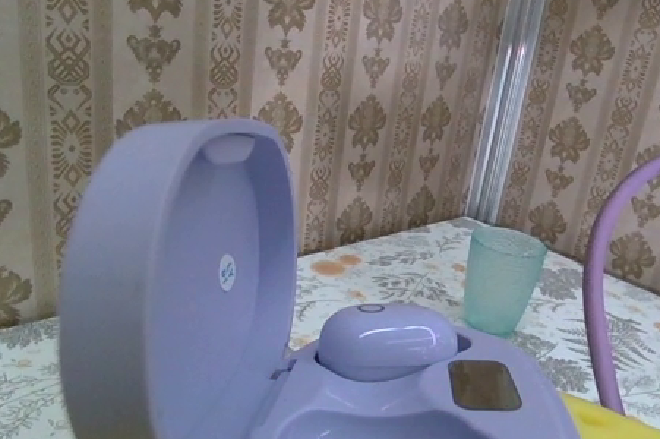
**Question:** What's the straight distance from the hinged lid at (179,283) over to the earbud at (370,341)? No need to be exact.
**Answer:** ~3 centimeters

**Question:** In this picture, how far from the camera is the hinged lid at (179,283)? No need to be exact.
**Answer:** ~7 centimeters

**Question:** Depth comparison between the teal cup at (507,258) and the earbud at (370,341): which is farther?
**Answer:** The teal cup

